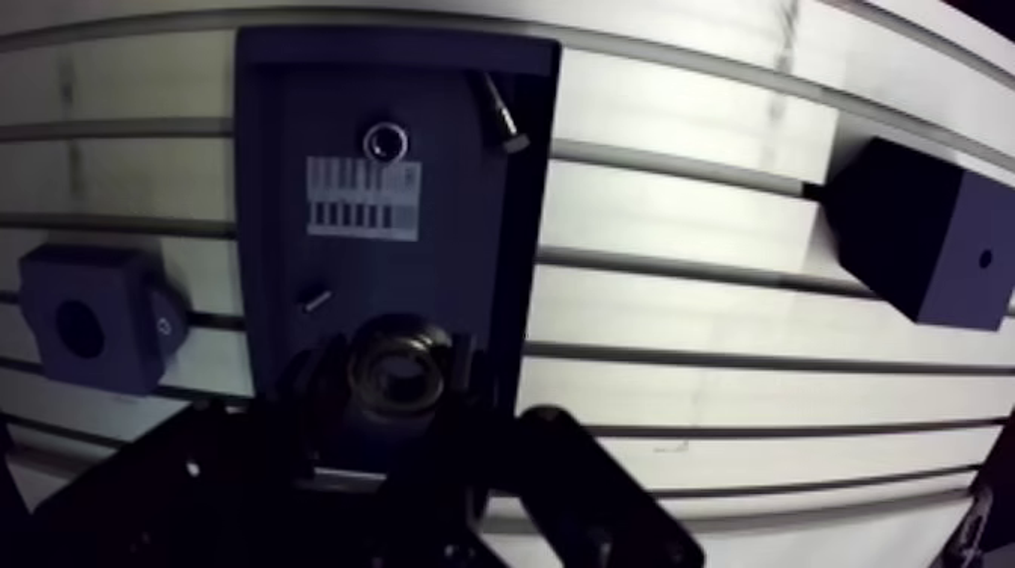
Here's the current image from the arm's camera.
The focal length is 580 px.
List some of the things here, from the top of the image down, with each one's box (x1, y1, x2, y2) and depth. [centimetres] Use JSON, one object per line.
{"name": "small metal pin", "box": [482, 73, 530, 154], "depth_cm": 22.1}
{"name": "dark rectangular block", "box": [817, 139, 1015, 329], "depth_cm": 20.3}
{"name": "dark rectangular block", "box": [20, 245, 187, 394], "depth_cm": 24.3}
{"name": "metal bearing ring", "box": [347, 316, 450, 417], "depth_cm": 17.9}

